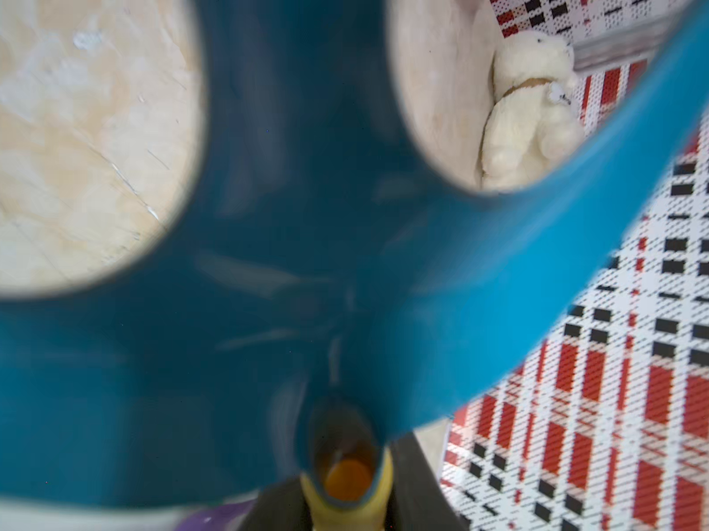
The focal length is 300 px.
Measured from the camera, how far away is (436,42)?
38.6 cm

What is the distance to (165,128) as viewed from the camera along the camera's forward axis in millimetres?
186

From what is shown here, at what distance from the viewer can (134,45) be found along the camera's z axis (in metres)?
0.171

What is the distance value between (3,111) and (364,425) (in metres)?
0.214

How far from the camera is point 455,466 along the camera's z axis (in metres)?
0.548

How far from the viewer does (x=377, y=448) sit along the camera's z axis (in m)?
0.072

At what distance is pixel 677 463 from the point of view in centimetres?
38.1

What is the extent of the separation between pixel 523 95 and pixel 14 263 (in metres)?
0.568

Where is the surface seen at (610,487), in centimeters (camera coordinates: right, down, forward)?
(34.2, 27.9, 41.4)

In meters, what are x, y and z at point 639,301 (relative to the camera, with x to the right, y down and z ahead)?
(0.411, 0.049, 0.445)

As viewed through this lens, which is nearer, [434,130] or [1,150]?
[1,150]

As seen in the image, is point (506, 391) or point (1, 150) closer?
point (1, 150)

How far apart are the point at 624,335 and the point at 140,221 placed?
601 millimetres

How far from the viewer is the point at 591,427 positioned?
1.454 feet

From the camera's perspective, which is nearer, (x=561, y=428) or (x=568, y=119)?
(x=568, y=119)

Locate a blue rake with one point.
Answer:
[239, 275]

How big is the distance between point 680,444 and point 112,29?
67.1 centimetres

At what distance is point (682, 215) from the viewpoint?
43.8 cm
